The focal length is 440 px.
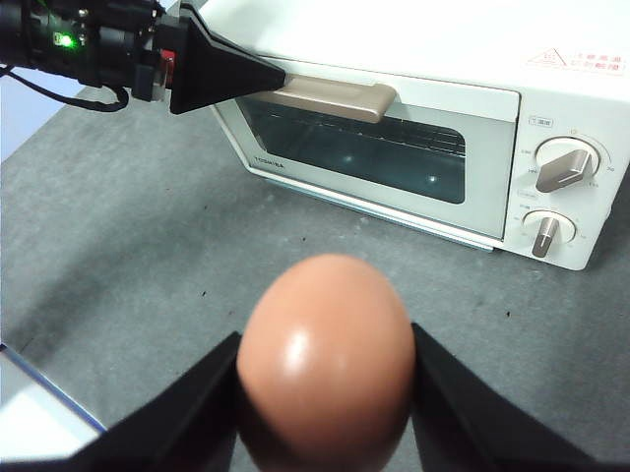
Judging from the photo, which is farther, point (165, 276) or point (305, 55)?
point (165, 276)

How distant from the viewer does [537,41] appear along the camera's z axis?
26.8cm

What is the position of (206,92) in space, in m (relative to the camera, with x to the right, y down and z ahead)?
(-0.086, -0.104, 0.327)

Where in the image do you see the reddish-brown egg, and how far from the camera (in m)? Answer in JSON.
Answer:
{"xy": [325, 365], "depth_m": 0.088}

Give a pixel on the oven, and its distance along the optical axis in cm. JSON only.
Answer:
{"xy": [394, 50], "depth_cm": 29.9}

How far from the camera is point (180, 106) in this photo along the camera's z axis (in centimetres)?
32.9

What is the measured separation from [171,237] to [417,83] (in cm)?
36.6

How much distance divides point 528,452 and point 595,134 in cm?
24.3

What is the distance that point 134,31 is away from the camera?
29.1cm

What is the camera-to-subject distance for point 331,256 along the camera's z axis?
0.11 m

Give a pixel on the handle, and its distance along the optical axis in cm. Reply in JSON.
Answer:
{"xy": [335, 98], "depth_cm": 31.4}

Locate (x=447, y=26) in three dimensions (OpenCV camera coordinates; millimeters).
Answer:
(84, -141, 300)

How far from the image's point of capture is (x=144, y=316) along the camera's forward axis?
19.08 inches

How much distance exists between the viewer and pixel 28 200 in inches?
25.85

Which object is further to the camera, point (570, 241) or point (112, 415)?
point (112, 415)

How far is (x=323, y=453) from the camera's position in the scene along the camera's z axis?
3.47 inches

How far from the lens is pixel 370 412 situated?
8.9 cm

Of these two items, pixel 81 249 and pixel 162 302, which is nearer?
pixel 162 302

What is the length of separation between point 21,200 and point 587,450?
0.75 metres

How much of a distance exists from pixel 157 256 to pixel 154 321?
8.7 cm
